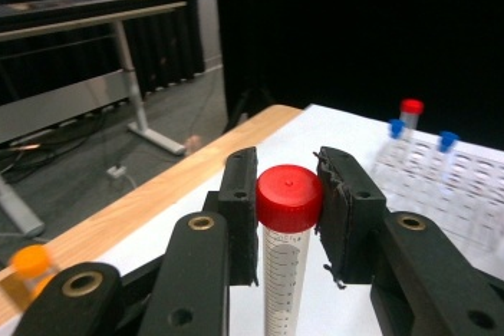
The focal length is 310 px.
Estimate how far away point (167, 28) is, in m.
2.231
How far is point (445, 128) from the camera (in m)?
0.978
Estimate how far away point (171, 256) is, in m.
0.058
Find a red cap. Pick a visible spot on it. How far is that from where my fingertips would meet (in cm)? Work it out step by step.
Where the fingertips would meet: pixel (287, 182), depth ≈ 11.2 cm
Red cap: pixel (289, 187), depth ≈ 8.8 cm
Ahead = object depth − fingertip depth = 8.8 − 11.2 = -2.4 cm
Right of the fingertips ≈ -0.2 cm
Down from the fingertips ≈ 0.0 cm
Total distance = √(ahead² + right² + down²) = √((-2.4)² + (-0.2)² + 0.0²) = 2.4 cm
